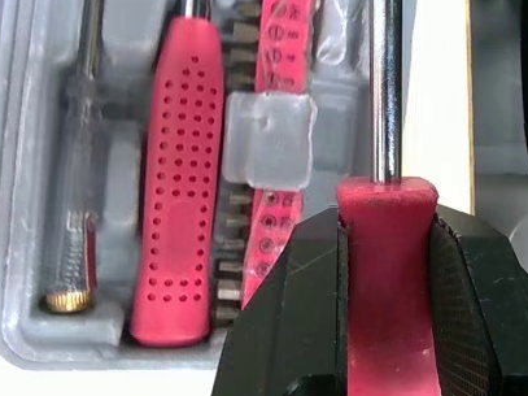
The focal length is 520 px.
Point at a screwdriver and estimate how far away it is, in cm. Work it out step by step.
Location: (171, 309)
Edges: (151, 108), (222, 112)
Span in pixels = √((222 - 151)² + (112 - 108)²) = 71 px
True span ≈ 2.1 cm
Depth = focal length · true span / span in pixels = 520 · 2.1 / 71 = 15.4 cm
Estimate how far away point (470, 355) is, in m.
0.065
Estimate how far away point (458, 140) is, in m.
0.209
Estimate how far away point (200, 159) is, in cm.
15.8
